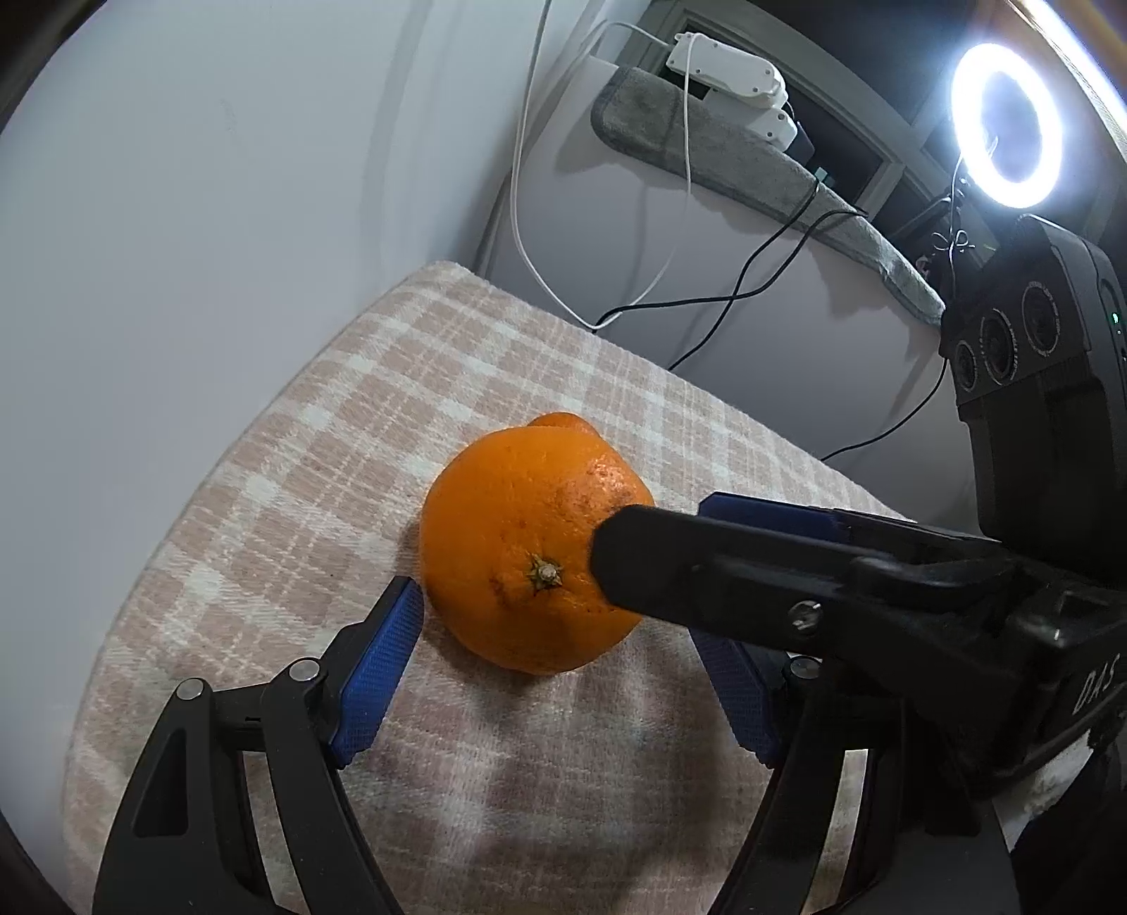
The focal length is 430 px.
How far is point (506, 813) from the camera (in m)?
0.096
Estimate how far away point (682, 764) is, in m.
0.125
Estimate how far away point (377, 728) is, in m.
0.076
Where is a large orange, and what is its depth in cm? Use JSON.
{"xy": [511, 519], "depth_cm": 10.5}
